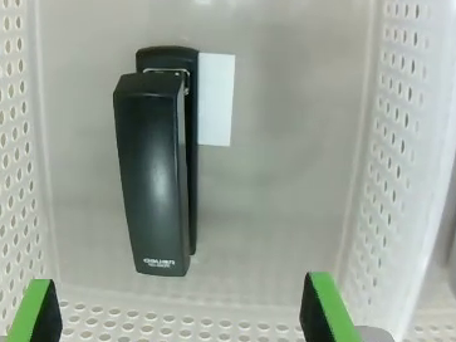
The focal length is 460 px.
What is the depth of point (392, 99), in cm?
20.3
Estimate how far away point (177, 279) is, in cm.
28.2
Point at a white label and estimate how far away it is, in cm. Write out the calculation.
Pixel: (216, 67)
Edge pixels: (216, 54), (216, 145)
Apparent span = 145 - 54 = 91 px
Physical span: about 4.9 cm
Distance = focal length * physical span / apparent span = 460 * 4.9 / 91 = 24.8 cm
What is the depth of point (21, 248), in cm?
25.5
